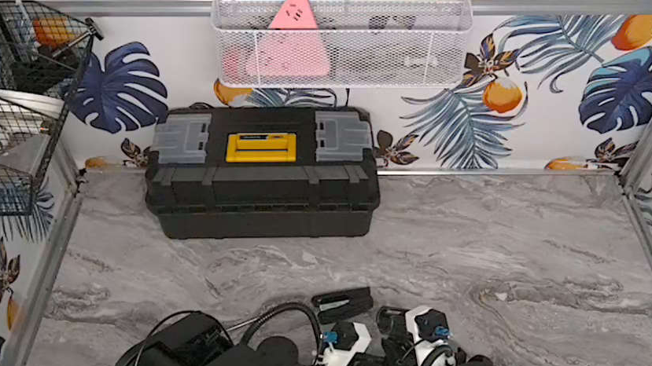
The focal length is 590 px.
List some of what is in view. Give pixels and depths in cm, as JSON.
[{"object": "pink triangular object", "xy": [293, 43], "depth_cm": 93.8}, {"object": "black plastic toolbox", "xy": [217, 172], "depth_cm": 99.5}]
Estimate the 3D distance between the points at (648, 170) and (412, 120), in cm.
50.2
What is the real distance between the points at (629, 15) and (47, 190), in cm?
112.9
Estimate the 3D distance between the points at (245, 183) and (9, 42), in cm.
45.5
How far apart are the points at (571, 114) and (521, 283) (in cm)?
36.3
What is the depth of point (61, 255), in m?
1.116
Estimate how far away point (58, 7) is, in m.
0.947
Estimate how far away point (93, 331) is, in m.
1.003
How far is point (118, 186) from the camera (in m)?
1.222
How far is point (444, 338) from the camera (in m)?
0.689
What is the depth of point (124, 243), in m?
1.126
